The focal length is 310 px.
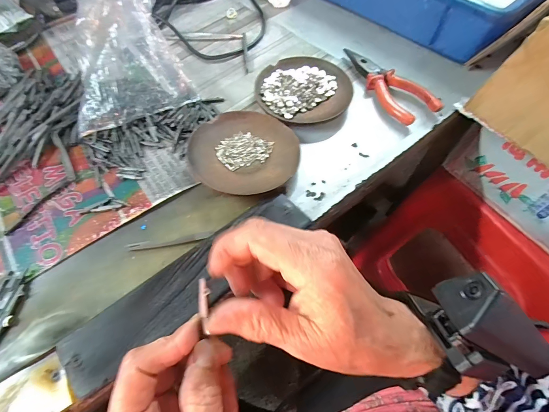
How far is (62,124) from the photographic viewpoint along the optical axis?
34.8 cm

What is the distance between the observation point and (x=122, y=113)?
12.89 inches

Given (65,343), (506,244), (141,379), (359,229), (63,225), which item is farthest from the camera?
(359,229)

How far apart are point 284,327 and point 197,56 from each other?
39.9 cm

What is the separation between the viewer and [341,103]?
0.36 metres

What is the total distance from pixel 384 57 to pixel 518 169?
217 mm

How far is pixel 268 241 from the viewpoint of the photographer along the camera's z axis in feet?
0.52

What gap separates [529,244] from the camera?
44.7cm

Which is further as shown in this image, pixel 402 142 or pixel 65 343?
pixel 402 142

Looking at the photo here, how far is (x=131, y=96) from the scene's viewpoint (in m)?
0.33

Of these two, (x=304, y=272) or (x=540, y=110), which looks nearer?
(x=304, y=272)

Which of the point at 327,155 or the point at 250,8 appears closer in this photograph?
the point at 327,155

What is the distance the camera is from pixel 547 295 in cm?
44.8

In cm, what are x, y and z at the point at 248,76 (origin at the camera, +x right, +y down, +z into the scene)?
(-3.6, -17.3, 40.8)

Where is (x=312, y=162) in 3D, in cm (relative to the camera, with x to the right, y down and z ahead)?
(4.0, -4.7, 33.6)

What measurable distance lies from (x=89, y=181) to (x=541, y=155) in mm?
458

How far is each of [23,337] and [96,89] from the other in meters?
0.25

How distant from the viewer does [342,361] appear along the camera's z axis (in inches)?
6.62

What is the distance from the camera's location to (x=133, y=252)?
273mm

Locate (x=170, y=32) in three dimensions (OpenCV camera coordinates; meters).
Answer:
(-0.158, -0.261, 0.450)

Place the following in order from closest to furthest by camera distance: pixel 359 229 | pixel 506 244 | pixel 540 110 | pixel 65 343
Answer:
pixel 65 343, pixel 540 110, pixel 506 244, pixel 359 229

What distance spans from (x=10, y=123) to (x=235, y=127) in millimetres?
262

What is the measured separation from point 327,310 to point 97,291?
20.6 cm
